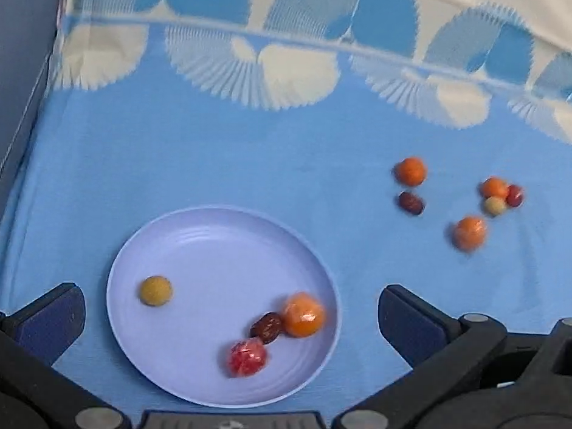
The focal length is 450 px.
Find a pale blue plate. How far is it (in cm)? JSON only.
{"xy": [186, 234], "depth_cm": 42.4}
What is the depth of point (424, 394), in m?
0.066
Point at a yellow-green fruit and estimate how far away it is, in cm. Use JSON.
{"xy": [155, 291], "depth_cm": 36.6}
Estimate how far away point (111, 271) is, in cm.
36.1
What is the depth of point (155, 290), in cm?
36.7
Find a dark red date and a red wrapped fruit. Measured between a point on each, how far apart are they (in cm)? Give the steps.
Dark red date: pixel (266, 327), depth ≈ 35.8 cm
Red wrapped fruit: pixel (246, 359), depth ≈ 32.9 cm
Difference in the image plane ≈ 2.4 cm
Depth difference = 35.8 − 32.9 = 2.9 cm
Total distance = √(difference in the image plane² + depth difference²) = √(2.4² + 2.9²) = 3.8 cm
